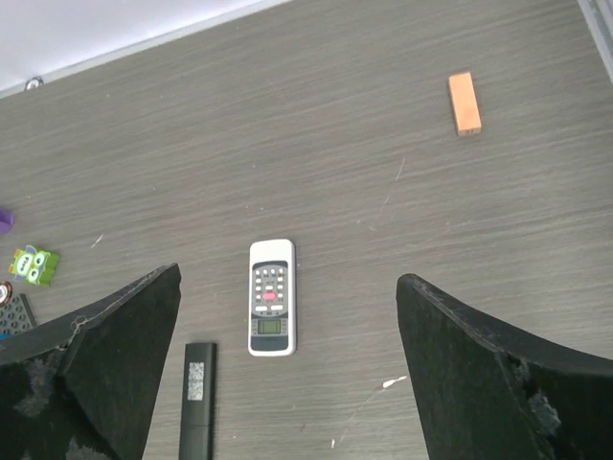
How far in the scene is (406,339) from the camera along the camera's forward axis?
0.135 m

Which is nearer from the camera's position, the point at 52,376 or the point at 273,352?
the point at 52,376

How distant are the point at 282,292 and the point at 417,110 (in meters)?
0.276

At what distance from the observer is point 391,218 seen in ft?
1.579

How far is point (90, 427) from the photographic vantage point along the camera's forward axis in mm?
84

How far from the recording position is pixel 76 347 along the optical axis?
0.257 feet

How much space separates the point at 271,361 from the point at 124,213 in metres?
0.309

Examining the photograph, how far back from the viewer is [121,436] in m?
0.100

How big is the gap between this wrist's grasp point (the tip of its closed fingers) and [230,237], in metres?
0.392

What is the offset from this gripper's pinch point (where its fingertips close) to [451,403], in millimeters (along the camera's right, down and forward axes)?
(42, 24, -52)

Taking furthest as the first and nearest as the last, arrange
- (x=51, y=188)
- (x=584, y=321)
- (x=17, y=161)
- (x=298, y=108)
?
(x=17, y=161)
(x=51, y=188)
(x=298, y=108)
(x=584, y=321)

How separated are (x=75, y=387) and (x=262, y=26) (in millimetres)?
645

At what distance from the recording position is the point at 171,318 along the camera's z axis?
14.1cm

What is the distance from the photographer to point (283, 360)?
0.465m

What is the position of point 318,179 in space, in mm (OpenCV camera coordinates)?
(15, -63, 521)

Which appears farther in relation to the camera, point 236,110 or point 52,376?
point 236,110

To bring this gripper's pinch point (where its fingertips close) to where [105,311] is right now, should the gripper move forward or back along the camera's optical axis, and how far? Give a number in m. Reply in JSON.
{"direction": "back", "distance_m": 0.052}

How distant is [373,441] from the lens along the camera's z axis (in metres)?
0.417

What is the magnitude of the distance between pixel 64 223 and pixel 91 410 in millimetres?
625

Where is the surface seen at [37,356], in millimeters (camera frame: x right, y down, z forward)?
(-45, 21, 67)

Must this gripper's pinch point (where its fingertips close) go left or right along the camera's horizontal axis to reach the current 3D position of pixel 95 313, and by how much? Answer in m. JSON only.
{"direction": "left", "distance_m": 0.042}

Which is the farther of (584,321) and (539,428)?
(584,321)

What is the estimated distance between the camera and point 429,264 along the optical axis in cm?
45.4

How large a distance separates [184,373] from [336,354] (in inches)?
7.15

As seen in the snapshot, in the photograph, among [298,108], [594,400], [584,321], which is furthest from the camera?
[298,108]

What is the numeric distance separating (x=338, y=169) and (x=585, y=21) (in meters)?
0.333

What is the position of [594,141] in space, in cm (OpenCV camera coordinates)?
(30.6, -9.4, 44.6)
